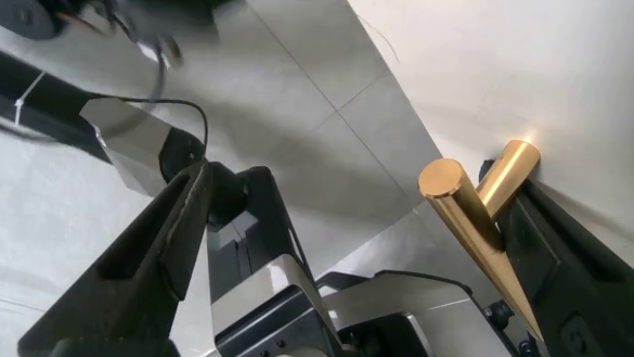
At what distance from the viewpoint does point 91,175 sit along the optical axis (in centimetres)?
64.1

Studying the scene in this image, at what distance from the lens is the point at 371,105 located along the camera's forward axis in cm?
68.1

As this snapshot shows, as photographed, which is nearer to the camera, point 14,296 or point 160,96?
point 160,96

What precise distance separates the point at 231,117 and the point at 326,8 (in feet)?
0.81

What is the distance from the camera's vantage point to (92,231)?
721mm

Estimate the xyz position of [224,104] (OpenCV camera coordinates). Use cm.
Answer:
(-16.1, -12.9, 62.5)

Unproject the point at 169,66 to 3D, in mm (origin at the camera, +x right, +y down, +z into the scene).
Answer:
(-232, -176, 565)

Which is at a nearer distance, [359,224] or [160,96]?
[160,96]

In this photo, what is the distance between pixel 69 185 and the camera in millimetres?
643

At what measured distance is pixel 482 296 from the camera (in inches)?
28.21

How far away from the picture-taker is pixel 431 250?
826 millimetres

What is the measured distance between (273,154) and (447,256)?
0.45 meters

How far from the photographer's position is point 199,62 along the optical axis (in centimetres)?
56.4

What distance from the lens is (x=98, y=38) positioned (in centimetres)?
52.0

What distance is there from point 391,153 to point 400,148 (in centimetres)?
2.2

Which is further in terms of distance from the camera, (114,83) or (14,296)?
(14,296)

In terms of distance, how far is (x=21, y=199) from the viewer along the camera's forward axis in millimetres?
638

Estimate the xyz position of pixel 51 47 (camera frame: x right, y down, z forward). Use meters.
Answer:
(-0.384, -0.190, 0.519)

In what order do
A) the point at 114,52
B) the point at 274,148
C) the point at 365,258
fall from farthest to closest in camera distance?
the point at 365,258 → the point at 274,148 → the point at 114,52

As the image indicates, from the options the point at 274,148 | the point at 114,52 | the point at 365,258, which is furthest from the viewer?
the point at 365,258

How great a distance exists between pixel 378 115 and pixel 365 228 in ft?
1.12

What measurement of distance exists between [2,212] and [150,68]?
1.291 feet

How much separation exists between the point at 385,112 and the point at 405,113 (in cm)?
4.6
